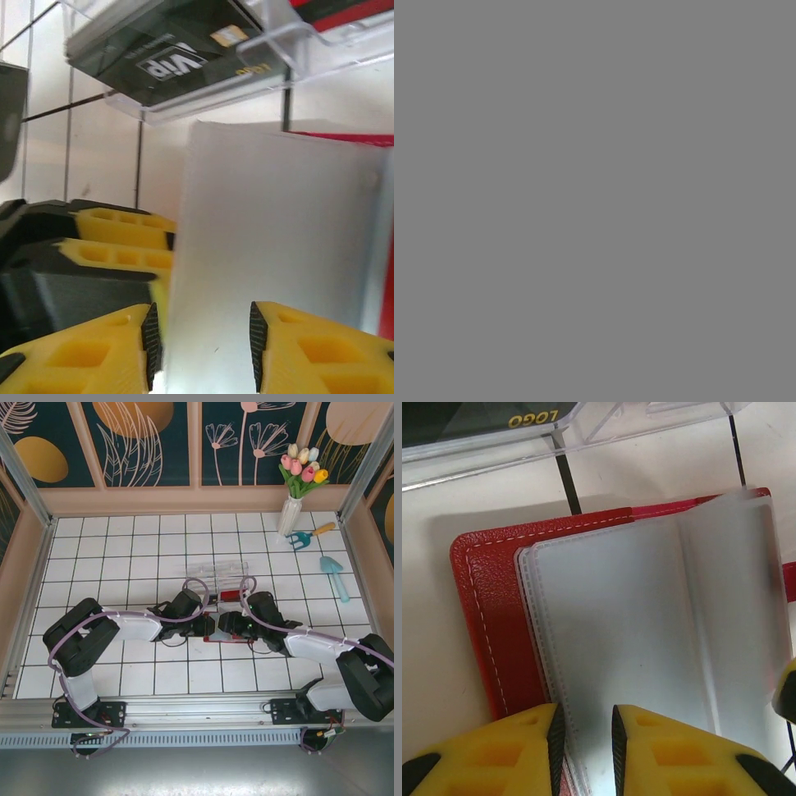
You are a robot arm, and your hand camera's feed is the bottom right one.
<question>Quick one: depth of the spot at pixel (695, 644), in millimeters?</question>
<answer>Approximately 127 mm.</answer>
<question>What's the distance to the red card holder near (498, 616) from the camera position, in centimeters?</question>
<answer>Approximately 8.0 cm.</answer>
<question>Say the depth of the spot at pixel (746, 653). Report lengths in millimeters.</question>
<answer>Approximately 146 mm.</answer>
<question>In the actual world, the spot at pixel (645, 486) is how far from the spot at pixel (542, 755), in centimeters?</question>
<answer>Approximately 9.7 cm.</answer>
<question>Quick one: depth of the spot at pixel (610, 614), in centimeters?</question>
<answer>Approximately 10.0 cm.</answer>
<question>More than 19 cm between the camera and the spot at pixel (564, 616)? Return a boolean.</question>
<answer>False</answer>
